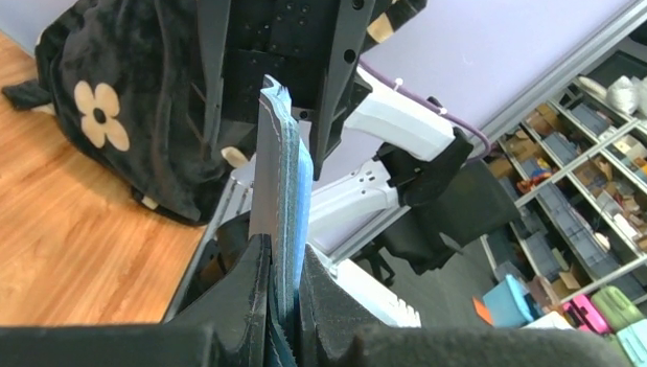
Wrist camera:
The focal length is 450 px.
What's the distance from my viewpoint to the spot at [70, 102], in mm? About 653 millimetres.
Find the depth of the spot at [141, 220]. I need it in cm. About 68.6 centimetres.
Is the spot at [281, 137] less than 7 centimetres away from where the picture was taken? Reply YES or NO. NO.
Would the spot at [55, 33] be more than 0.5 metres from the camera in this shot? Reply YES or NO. YES.
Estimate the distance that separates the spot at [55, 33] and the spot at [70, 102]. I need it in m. About 0.122 metres.
